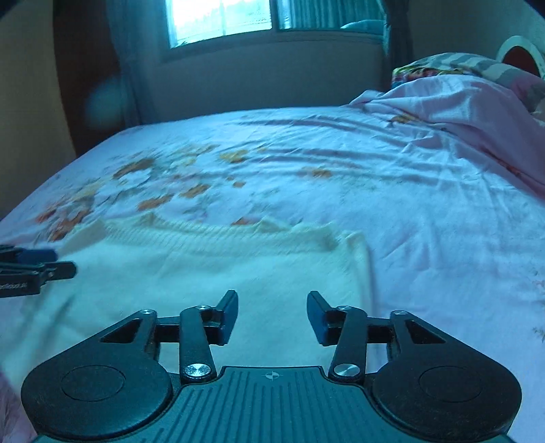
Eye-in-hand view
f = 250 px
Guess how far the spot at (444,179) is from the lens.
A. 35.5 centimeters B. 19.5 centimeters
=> A
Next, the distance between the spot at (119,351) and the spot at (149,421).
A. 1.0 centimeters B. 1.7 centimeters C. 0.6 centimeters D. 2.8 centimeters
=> D
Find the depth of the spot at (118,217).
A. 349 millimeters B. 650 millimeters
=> A
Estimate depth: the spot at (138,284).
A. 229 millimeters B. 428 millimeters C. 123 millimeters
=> A
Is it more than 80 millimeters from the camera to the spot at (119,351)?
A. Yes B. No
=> B
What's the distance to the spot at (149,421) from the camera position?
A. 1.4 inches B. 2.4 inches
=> A
